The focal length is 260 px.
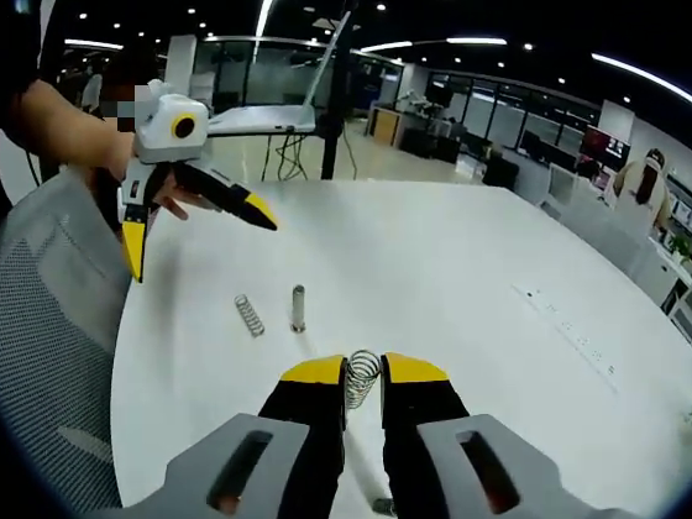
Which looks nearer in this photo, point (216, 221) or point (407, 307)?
point (407, 307)

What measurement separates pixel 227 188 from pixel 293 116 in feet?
1.187

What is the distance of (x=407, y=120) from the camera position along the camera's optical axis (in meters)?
4.587

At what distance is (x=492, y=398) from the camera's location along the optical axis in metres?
0.217

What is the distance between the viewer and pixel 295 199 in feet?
1.757

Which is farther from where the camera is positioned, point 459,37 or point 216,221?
point 459,37

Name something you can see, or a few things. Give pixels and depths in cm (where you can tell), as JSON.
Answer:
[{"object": "loose spring", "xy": [250, 314], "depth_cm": 26.9}, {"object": "white power strip", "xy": [573, 334]}]

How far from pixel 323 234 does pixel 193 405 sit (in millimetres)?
329

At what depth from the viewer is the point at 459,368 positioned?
25.1 centimetres

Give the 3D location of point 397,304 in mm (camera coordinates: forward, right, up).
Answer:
(326, 65, -58)

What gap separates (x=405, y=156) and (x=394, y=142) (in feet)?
1.563

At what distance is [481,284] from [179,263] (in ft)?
1.504

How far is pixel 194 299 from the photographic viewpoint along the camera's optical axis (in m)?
0.274

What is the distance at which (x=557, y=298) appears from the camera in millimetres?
374

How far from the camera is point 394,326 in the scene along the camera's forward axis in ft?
0.965

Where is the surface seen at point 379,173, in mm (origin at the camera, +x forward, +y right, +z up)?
(3384, 456, 1158)

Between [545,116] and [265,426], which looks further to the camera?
[545,116]

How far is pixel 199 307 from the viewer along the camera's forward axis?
26.7cm
